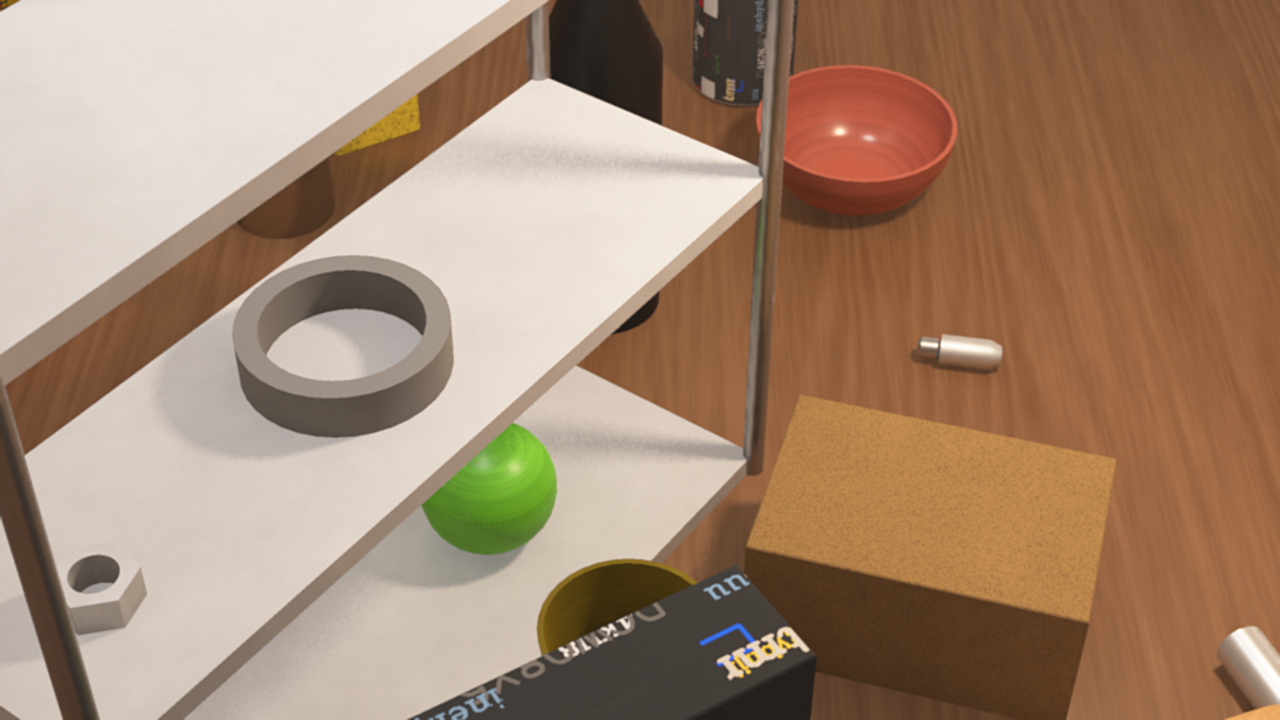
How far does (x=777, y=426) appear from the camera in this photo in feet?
3.908

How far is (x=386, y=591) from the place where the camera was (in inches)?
42.40

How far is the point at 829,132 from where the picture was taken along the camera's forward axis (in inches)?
54.79

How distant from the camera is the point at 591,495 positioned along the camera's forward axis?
113.1 cm

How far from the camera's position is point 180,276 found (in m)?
1.293

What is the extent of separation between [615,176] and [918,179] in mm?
340

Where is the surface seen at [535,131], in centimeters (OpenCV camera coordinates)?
(-5.5, -12.0, 104.6)

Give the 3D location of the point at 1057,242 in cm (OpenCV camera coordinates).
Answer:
(27.8, -7.8, 132.3)

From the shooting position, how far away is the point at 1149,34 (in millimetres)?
1511

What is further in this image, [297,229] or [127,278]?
[297,229]

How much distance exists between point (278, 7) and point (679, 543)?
462mm

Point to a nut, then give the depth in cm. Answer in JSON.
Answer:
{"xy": [106, 602], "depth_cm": 78.1}

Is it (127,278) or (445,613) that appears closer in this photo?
(127,278)

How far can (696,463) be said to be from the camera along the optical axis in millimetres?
1151

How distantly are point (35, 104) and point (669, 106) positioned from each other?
2.535ft

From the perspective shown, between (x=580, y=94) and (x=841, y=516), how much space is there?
0.267 m

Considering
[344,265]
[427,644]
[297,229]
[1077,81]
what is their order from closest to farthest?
[344,265]
[427,644]
[297,229]
[1077,81]

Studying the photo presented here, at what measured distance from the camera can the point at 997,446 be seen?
1057 millimetres

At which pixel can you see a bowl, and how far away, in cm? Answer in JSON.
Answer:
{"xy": [863, 138], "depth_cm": 139.1}
